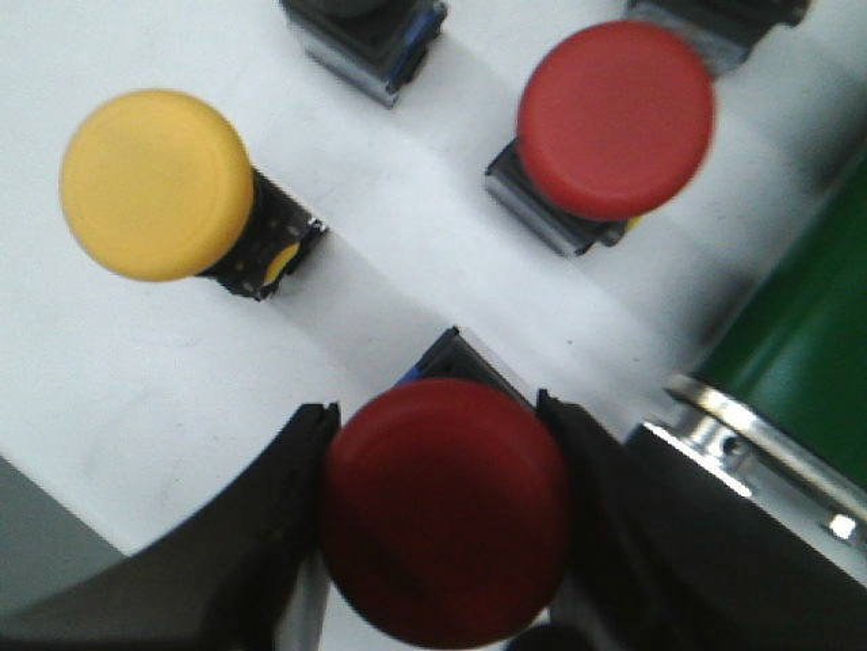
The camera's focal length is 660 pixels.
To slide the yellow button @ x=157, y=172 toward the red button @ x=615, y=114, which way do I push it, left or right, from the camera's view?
right

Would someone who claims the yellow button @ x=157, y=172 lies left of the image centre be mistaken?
no

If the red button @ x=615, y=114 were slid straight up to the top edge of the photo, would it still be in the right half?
yes

